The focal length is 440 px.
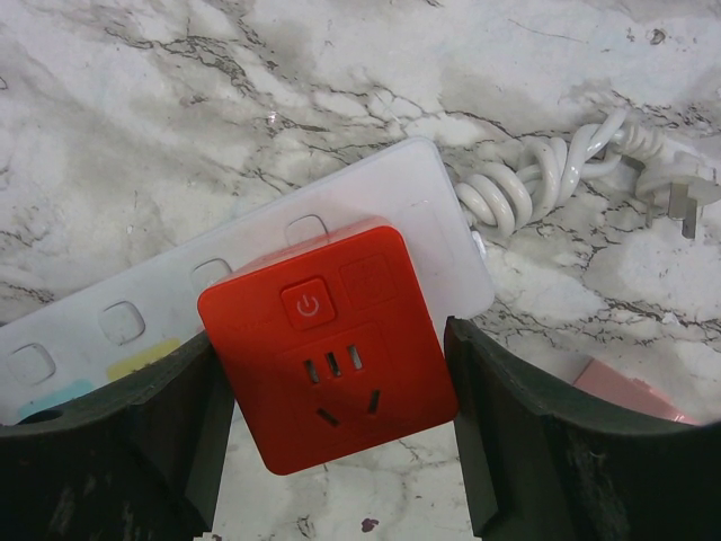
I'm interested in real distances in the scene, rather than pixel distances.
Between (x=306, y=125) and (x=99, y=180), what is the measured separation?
9.8 centimetres

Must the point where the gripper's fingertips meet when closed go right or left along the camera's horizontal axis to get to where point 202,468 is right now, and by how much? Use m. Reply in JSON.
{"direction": "left", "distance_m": 0.034}

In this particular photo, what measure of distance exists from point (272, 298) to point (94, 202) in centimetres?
13.5

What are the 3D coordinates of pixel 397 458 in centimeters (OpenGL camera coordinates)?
(1.7, -9.5, -22.6)

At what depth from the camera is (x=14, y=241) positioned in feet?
0.665

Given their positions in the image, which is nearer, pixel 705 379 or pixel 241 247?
pixel 241 247

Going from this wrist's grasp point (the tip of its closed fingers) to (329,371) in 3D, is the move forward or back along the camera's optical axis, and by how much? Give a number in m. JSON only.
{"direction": "back", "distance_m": 0.026}

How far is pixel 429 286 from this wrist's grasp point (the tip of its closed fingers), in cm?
4.5

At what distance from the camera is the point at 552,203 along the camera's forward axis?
19.6 centimetres

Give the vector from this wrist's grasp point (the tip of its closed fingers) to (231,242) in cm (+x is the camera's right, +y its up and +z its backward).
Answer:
(-4.8, 3.2, -3.1)

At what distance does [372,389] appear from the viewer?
124 mm

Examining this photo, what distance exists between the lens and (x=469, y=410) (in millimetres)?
116

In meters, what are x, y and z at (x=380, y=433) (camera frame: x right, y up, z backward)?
(0.005, -0.046, -0.126)

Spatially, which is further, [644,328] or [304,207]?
[644,328]

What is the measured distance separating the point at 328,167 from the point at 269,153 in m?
0.027

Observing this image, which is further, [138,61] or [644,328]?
[644,328]

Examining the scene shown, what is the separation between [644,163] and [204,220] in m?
0.210

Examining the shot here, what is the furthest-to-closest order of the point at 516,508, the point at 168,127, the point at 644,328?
the point at 644,328, the point at 168,127, the point at 516,508

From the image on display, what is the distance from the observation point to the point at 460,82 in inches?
7.87

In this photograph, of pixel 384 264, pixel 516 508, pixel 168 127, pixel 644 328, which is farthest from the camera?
pixel 644 328

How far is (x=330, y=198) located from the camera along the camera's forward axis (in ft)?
0.563

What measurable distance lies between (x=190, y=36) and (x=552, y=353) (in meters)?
0.226

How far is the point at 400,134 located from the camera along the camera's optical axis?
0.202 metres

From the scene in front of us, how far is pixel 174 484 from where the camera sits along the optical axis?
0.092 metres

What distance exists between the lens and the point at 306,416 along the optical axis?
0.407 ft

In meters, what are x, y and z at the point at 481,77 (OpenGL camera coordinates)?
(0.054, 0.089, -0.200)

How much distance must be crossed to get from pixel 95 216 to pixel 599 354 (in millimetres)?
254
